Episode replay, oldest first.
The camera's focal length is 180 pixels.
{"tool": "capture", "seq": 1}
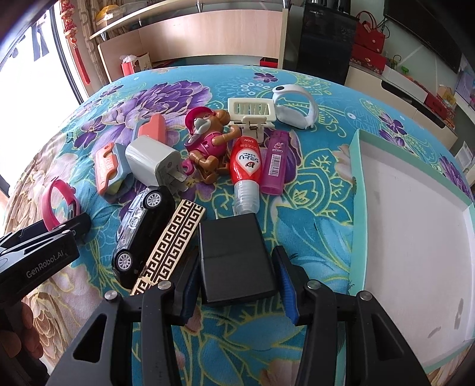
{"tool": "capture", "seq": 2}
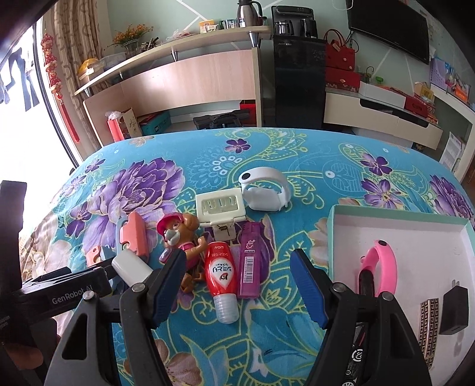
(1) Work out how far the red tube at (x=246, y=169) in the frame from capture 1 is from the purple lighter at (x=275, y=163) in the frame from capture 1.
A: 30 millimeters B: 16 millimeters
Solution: A: 30 millimeters
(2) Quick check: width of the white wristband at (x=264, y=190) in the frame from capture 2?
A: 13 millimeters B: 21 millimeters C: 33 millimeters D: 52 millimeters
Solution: D: 52 millimeters
